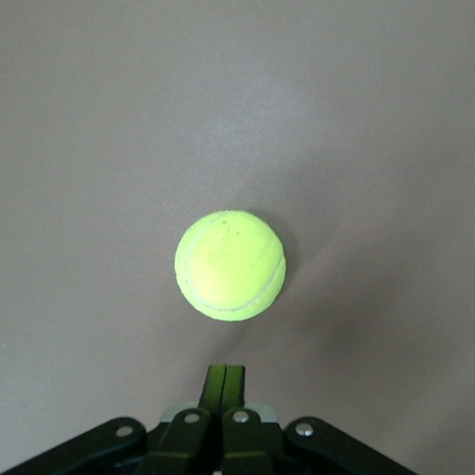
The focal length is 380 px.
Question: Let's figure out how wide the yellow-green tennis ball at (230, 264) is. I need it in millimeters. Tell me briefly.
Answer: The yellow-green tennis ball at (230, 264) has a width of 65 mm.

